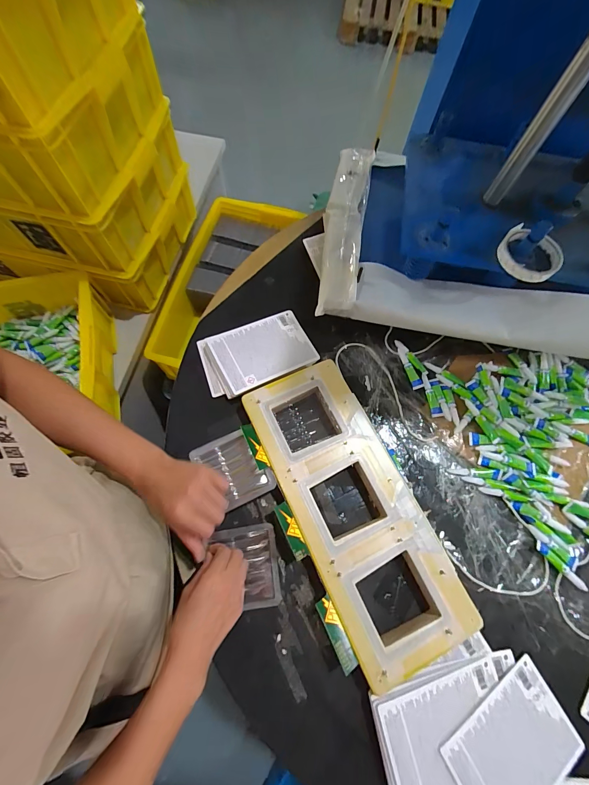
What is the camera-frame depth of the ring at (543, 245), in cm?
48.6
